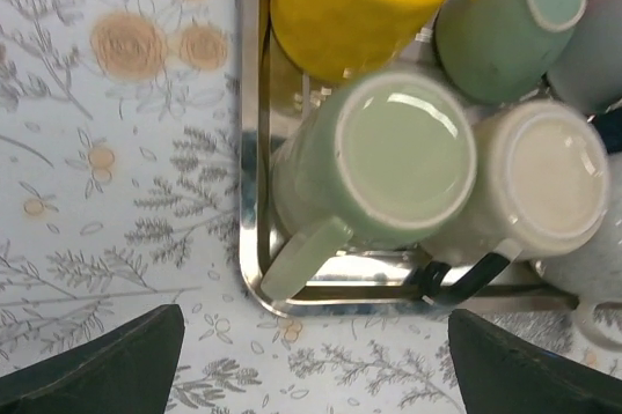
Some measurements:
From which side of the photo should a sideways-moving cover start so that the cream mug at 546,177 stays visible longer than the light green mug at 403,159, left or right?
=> Left
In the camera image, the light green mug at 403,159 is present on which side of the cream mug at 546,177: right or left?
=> Left
